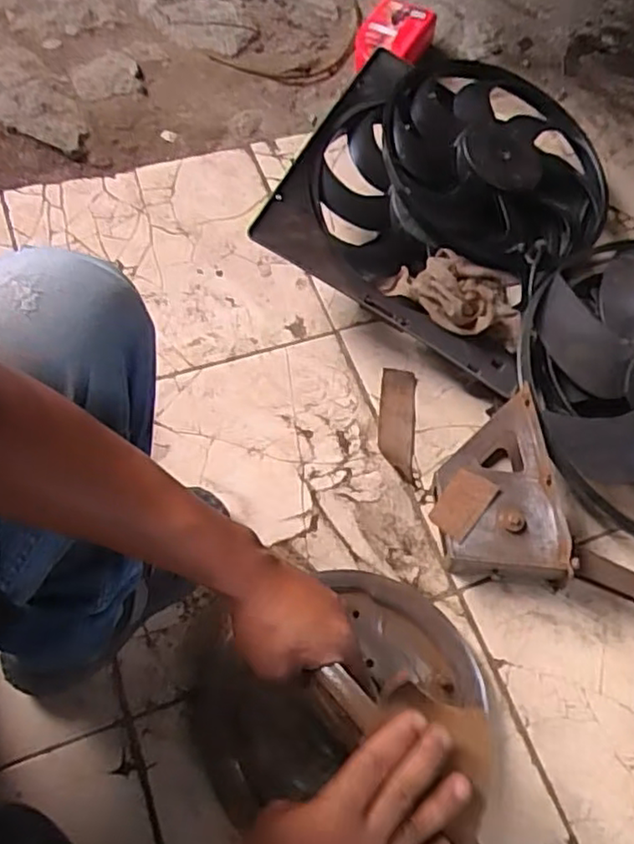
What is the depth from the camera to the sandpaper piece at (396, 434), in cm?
90.9
